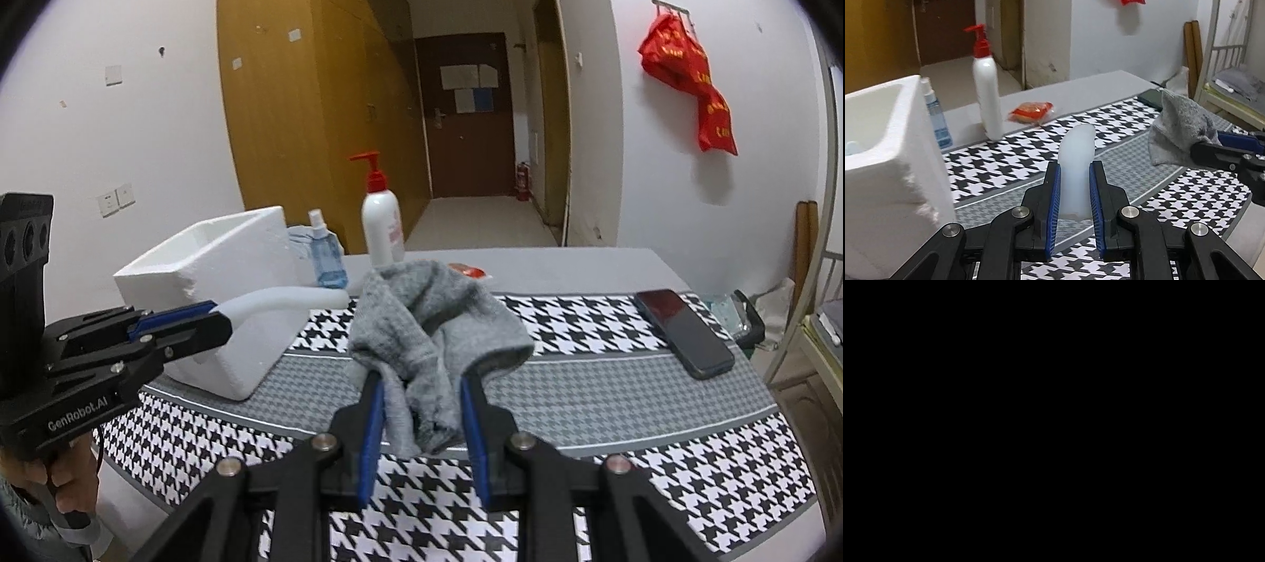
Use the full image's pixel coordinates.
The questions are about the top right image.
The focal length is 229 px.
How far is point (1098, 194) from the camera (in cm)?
9.3
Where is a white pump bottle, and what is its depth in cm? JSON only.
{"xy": [986, 92], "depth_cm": 34.5}
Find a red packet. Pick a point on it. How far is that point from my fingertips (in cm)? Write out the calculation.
Where the fingertips would meet: pixel (1073, 168), depth ≈ 13.1 cm
Red packet: pixel (1031, 110), depth ≈ 44.7 cm
Forward = object depth - fingertip depth = 44.7 - 13.1 = 31.6 cm
Right of the fingertips ≈ -8.3 cm
Down from the fingertips ≈ -3.2 cm
Distance = sqrt(forward^2 + right^2 + down^2) = sqrt(31.6^2 + (-8.3)^2 + (-3.2)^2) = 32.8 cm
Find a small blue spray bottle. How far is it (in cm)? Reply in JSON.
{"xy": [933, 110], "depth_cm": 33.4}
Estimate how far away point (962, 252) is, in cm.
6.0
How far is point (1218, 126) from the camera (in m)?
0.45
